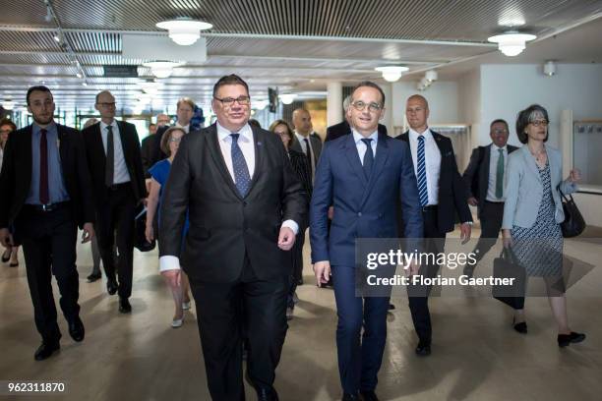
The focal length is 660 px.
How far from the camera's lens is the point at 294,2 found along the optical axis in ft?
25.4

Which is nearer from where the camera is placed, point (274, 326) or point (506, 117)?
point (274, 326)

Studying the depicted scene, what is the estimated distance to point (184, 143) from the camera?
317 cm

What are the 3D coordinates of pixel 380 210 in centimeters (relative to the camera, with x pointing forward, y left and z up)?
(338, -41, -5)

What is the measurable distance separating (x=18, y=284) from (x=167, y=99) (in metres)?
16.8

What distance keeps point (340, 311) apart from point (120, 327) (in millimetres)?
2692

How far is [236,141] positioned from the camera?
3.22 metres

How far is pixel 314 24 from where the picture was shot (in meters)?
9.02

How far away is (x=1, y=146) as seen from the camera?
870cm

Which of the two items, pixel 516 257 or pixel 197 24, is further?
pixel 197 24

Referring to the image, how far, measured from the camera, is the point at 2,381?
4.10 meters

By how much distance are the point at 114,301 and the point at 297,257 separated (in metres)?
1.95

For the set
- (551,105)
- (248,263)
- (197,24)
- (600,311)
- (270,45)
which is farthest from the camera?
(551,105)

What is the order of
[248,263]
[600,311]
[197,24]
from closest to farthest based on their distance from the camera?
[248,263], [600,311], [197,24]

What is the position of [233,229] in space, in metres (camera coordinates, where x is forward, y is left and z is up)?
(3.10, 0.32, -0.14)

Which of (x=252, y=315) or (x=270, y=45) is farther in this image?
(x=270, y=45)

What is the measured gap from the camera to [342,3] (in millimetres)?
7770

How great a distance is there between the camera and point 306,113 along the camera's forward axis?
21.7 ft

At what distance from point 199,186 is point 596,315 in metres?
4.16

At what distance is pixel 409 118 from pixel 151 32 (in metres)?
5.88

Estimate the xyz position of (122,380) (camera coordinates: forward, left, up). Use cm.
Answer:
(411, 112, -113)

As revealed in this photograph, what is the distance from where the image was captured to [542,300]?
641 centimetres

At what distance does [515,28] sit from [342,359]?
7433 millimetres
